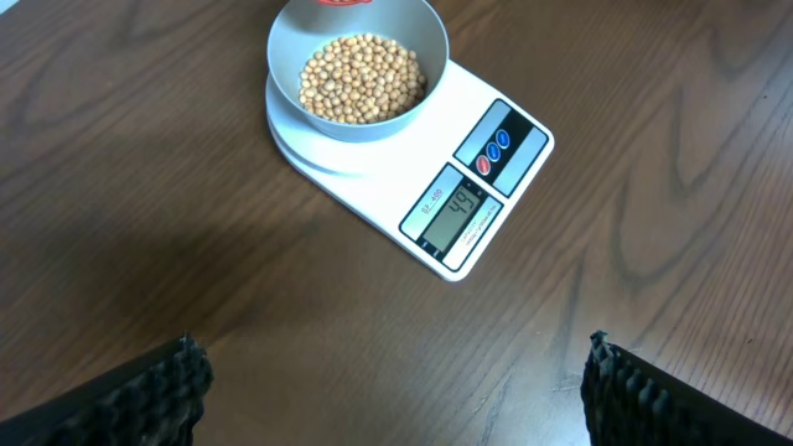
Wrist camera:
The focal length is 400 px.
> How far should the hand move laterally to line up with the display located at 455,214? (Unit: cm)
Right: 4.3 centimeters
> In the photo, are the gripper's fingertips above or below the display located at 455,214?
Below
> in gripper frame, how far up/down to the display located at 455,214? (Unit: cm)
Down: 5.7 centimeters
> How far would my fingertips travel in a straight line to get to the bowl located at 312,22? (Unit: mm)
276 millimeters
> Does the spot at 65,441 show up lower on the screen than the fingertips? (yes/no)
Yes
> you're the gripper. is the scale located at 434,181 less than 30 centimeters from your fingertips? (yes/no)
Yes
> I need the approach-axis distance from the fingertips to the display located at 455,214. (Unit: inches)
8.2 inches
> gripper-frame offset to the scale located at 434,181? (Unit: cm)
Right: 2.7 centimeters, then down: 3.5 centimeters, then forward: 22.1 centimeters
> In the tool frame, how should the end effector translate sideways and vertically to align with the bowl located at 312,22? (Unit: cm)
Left: 6.3 centimeters, then up: 7.5 centimeters
